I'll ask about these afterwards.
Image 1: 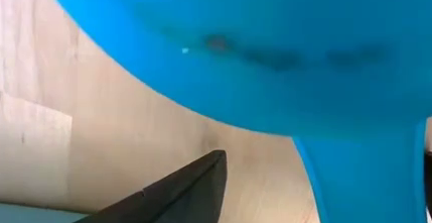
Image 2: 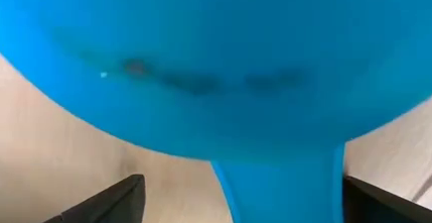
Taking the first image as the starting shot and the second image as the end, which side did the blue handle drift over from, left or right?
right
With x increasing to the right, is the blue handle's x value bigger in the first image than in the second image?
yes
